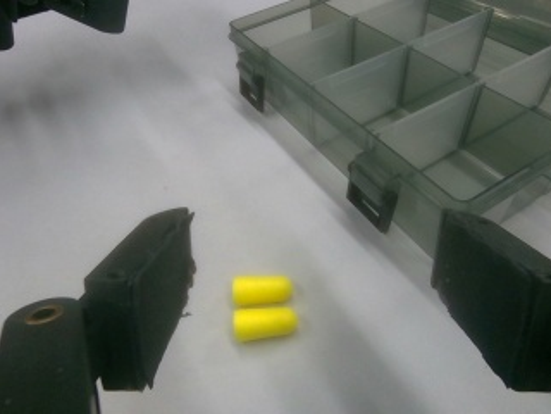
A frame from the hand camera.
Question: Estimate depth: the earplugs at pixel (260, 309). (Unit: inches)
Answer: I'd estimate 5.9 inches.

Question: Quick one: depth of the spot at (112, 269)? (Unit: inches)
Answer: Estimated at 2.7 inches.

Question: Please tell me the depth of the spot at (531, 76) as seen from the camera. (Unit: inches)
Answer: Around 7.4 inches.

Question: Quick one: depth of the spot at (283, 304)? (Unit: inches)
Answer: That's 6.3 inches.

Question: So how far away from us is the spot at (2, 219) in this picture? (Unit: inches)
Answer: Its depth is about 8.4 inches.

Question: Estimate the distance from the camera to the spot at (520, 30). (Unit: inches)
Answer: The camera is 8.1 inches from the spot at (520, 30).

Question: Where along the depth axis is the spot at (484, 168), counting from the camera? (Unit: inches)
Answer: 7.5 inches or so.

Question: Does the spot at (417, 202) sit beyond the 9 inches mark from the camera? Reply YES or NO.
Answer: NO

